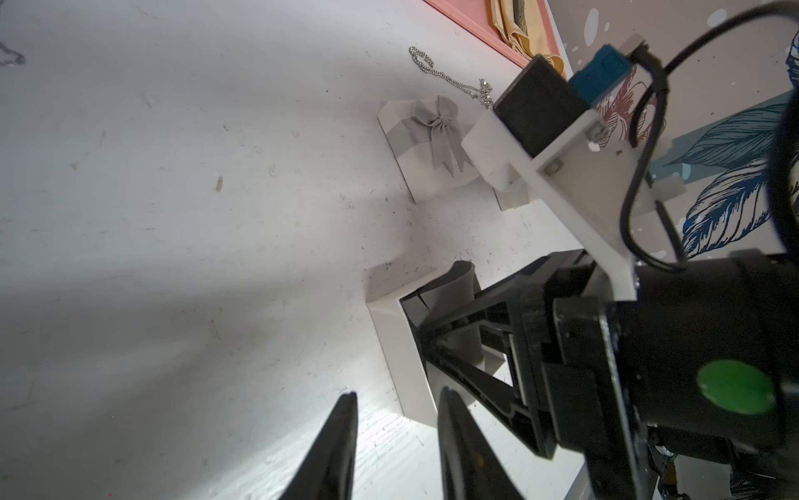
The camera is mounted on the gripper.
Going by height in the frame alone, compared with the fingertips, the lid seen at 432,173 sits higher.
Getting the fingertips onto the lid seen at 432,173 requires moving 3 cm right, 4 cm up and 15 cm forward.
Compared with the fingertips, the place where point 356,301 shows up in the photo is higher.
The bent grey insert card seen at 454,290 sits 8 cm from the gripper's fingertips.
